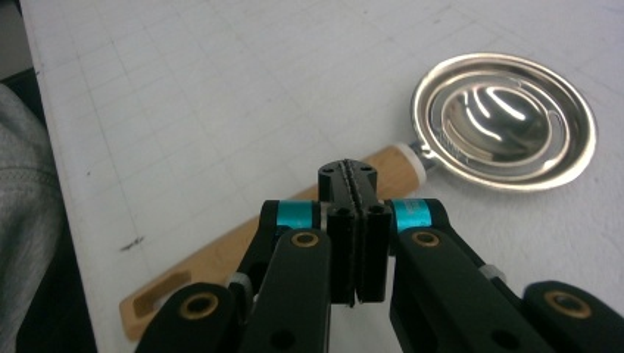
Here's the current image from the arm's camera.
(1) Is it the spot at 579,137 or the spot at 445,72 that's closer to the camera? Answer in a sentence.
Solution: Between the spot at 579,137 and the spot at 445,72, the one more in the foreground is the spot at 579,137.
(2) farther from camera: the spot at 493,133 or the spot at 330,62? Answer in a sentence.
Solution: Between the spot at 330,62 and the spot at 493,133, the one that lies farther from the camera is the spot at 330,62.
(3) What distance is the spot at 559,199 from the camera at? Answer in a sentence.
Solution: The z-distance from the camera to the spot at 559,199 is 127mm.
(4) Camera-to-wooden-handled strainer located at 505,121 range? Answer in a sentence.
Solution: The range from the camera to the wooden-handled strainer located at 505,121 is 149mm.
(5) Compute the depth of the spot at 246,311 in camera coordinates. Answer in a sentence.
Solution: The spot at 246,311 is at a depth of 64mm.
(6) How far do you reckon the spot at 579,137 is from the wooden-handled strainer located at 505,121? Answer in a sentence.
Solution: distance from the spot at 579,137 to the wooden-handled strainer located at 505,121 is roughly 29mm
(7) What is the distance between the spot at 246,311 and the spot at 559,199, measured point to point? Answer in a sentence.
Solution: The distance separating the spot at 246,311 and the spot at 559,199 is roughly 130mm.
